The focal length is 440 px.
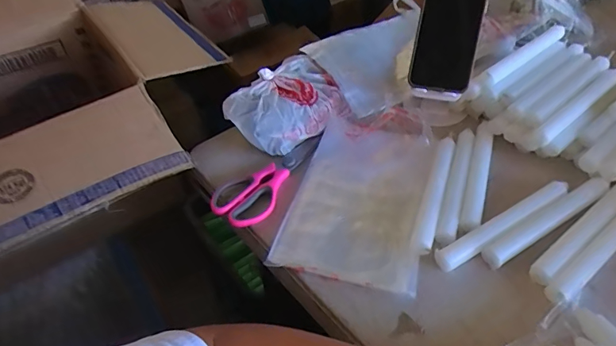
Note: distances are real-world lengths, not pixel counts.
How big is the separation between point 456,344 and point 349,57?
1.378ft

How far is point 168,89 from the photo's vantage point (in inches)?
45.96

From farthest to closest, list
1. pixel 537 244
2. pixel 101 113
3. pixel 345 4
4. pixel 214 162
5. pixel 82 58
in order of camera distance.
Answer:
pixel 345 4 > pixel 82 58 > pixel 214 162 > pixel 101 113 > pixel 537 244

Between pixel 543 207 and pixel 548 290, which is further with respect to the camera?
pixel 543 207

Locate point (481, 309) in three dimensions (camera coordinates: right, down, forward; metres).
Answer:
(0.169, 0.133, 0.428)

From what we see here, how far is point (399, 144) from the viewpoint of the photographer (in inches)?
24.04

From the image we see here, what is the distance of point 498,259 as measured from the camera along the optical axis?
451 mm

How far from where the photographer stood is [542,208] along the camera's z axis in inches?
19.33

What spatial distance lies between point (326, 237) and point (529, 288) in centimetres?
21.0

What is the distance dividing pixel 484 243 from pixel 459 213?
0.142ft

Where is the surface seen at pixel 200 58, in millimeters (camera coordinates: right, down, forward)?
(-225, -240, 921)

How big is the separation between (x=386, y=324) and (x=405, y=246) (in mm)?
88

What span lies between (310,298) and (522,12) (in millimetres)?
683

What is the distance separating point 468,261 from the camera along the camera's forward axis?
46.3cm

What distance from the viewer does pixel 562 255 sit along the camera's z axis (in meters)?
0.44

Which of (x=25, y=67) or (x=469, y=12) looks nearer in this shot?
(x=469, y=12)

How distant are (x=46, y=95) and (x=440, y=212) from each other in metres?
0.76

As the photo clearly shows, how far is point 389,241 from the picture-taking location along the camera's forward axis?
1.587 ft

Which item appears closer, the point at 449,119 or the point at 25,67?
the point at 449,119

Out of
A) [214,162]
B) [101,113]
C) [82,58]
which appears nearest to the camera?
[101,113]

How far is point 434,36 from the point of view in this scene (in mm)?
601

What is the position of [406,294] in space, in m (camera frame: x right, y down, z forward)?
(0.097, 0.119, 0.431)

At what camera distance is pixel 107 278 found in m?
0.78
